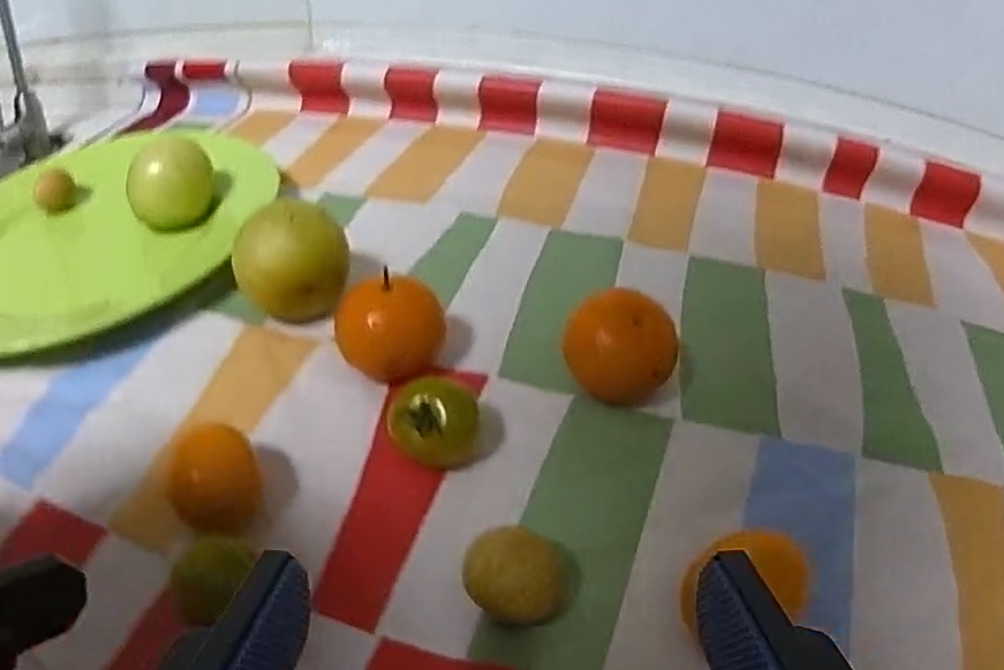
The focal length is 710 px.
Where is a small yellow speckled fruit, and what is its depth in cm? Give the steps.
Pixel: (514, 576)
Endpoints: (463, 576), (565, 576)
Apparent size = 565 - 463 = 102 px
True size ≈ 2.7 cm
Depth = focal length × true size / apparent size = 710 × 2.7 / 102 = 18.8 cm
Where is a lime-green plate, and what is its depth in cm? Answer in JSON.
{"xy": [2, 279], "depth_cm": 30.3}
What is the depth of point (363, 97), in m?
0.451
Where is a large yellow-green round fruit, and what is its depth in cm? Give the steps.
Pixel: (291, 258)
Endpoints: (262, 309), (322, 210)
Apparent size = √((322 - 262)² + (309 - 210)²) = 116 px
True size ≈ 4.6 cm
Depth = focal length × true size / apparent size = 710 × 4.6 / 116 = 28.2 cm
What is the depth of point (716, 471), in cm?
23.3
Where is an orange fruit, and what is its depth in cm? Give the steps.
Pixel: (617, 337)
Endpoints: (578, 305), (660, 386)
Apparent size = √((660 - 578)² + (386 - 305)²) = 115 px
True size ≈ 4.0 cm
Depth = focal length × true size / apparent size = 710 × 4.0 / 115 = 24.7 cm
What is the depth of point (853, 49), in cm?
36.1
